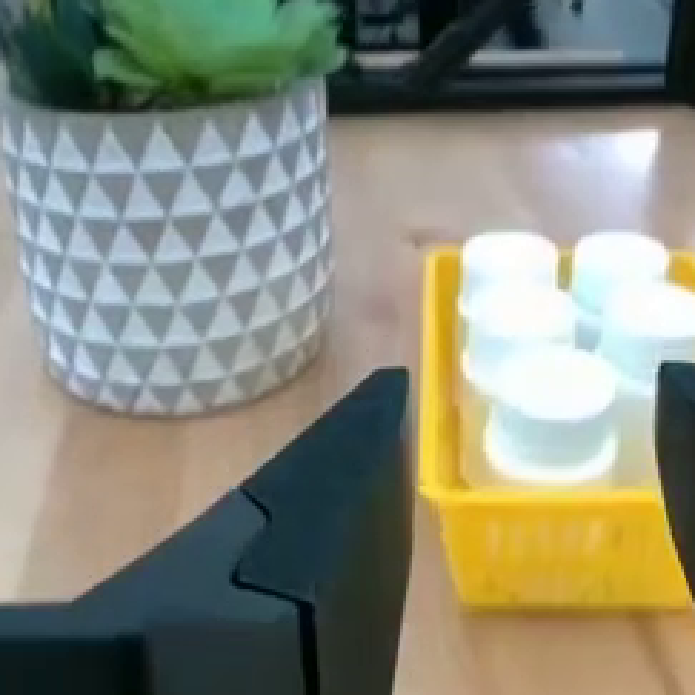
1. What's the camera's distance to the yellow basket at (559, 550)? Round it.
26 centimeters.
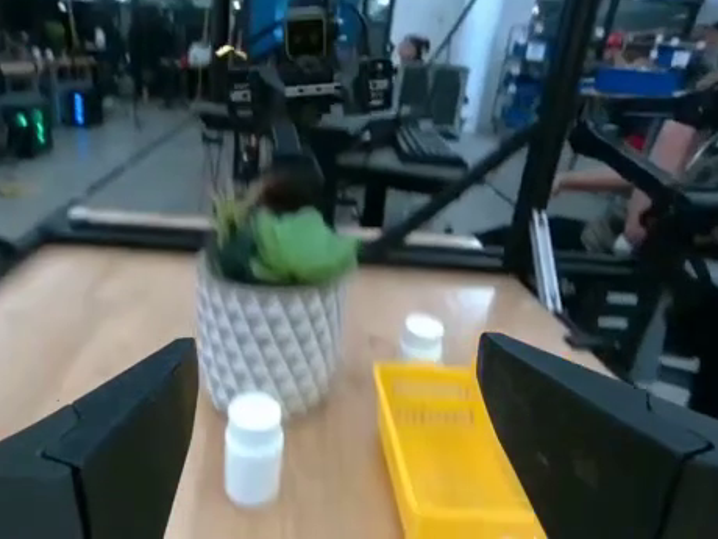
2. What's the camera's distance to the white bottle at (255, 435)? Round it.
33 centimeters.
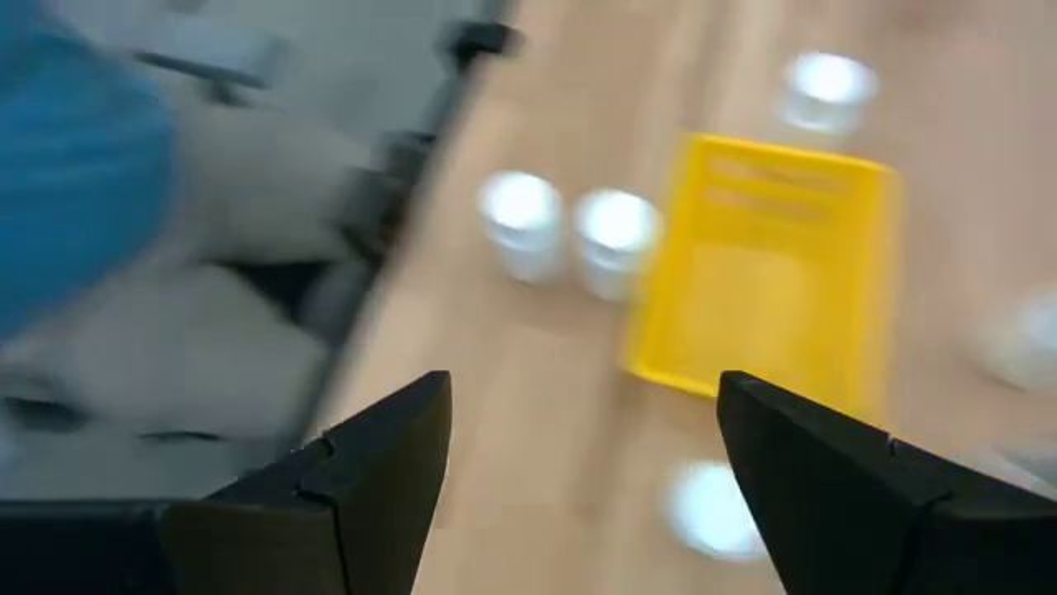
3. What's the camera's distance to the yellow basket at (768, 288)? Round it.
33 centimeters.
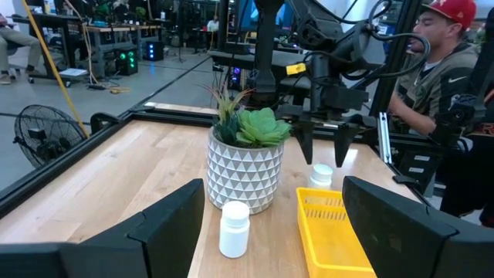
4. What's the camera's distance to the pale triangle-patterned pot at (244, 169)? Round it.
39 centimeters.
